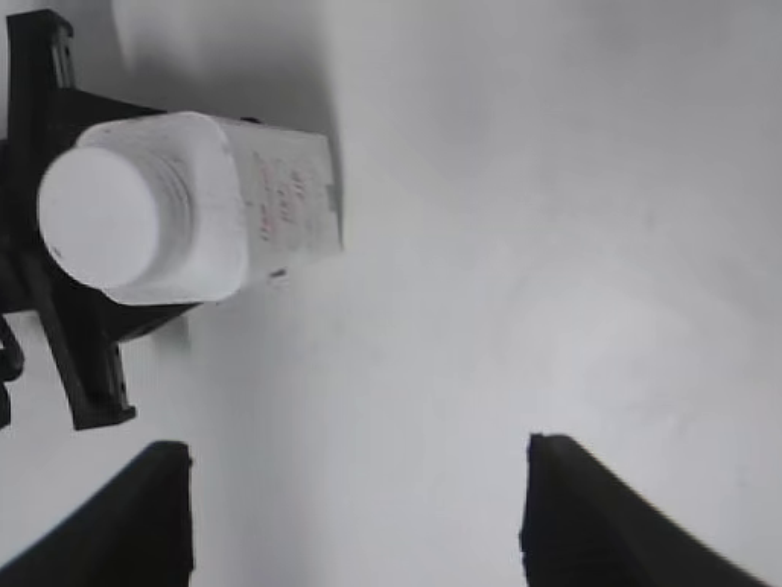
(1) Find the true width of the cap.
Solution: Somewhere near 40 millimeters.
